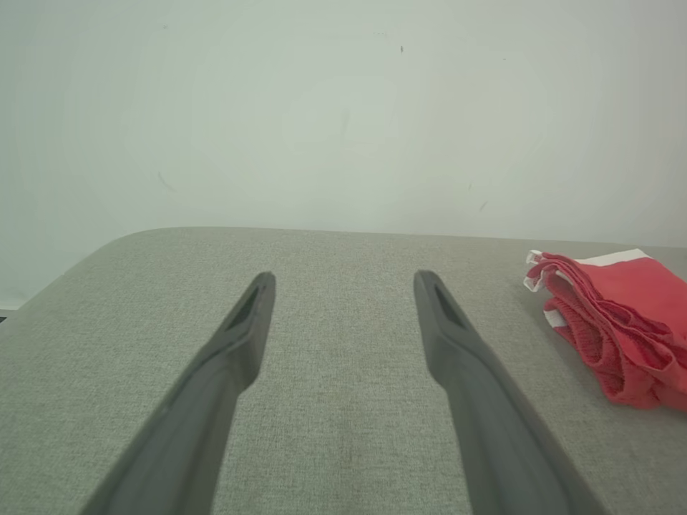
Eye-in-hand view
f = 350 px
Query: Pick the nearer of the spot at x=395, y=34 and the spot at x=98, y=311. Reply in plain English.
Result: That's the spot at x=98, y=311.
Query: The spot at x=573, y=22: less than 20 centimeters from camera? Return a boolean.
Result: False
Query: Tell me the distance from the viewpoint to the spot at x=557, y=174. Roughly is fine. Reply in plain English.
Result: 64 centimeters from the camera.
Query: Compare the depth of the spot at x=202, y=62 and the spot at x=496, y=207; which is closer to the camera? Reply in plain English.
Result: The spot at x=202, y=62 is closer to the camera.
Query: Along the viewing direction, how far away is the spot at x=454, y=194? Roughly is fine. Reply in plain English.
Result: About 65 centimeters from the camera.
